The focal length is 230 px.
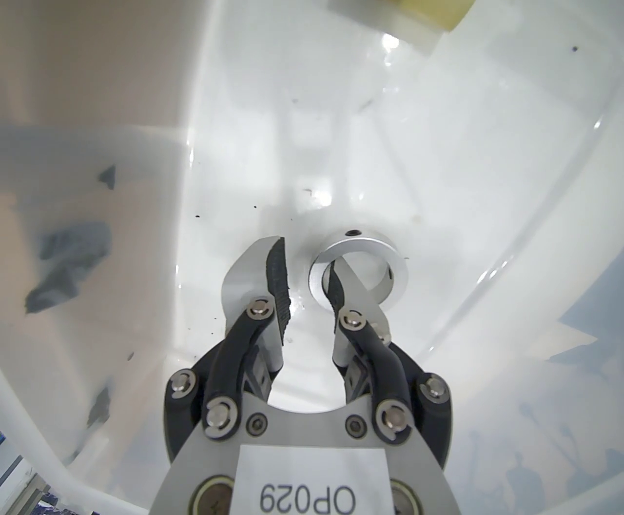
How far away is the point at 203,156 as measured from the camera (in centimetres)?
10.9

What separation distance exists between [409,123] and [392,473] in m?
0.12

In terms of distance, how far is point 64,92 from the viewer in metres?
0.06

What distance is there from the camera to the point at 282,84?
0.09 m

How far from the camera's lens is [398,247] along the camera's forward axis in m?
0.12

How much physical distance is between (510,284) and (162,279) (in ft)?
0.67

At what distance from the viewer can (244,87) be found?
0.312 ft

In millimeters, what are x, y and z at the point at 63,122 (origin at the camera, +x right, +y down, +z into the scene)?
(-71, -41, 62)

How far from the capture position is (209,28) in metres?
0.09

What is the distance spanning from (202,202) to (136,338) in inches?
3.62

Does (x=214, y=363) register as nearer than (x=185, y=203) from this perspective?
Yes

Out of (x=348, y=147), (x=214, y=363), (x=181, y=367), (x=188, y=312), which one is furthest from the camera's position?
(x=181, y=367)

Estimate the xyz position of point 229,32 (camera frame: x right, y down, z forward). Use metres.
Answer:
(-0.029, -0.091, 0.086)

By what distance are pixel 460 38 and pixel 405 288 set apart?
0.359 feet

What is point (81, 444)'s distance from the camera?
4.49 inches

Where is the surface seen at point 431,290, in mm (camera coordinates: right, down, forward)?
(73, 16, 132)

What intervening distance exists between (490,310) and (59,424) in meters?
0.23

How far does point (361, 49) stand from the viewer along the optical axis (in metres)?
0.09

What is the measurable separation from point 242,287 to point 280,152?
63 millimetres

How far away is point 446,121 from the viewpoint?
94 mm

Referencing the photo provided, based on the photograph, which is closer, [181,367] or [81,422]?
[81,422]

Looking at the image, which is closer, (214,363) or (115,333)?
(214,363)

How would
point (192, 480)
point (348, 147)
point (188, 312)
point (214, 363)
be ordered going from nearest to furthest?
point (192, 480)
point (214, 363)
point (348, 147)
point (188, 312)
